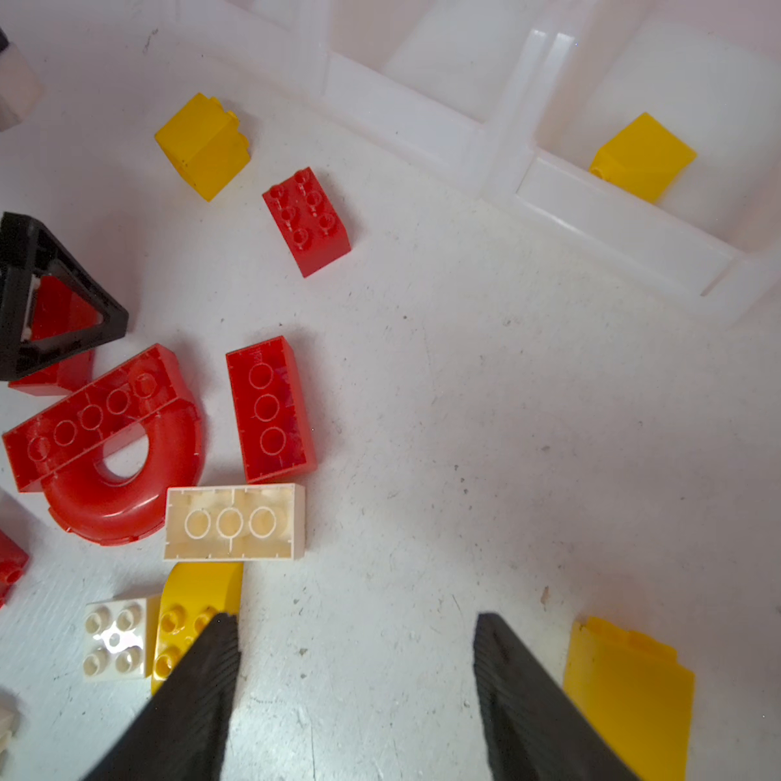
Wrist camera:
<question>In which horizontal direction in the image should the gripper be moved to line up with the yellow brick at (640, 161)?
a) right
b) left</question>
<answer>a</answer>
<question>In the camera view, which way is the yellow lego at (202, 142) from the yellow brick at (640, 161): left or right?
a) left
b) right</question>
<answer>a</answer>
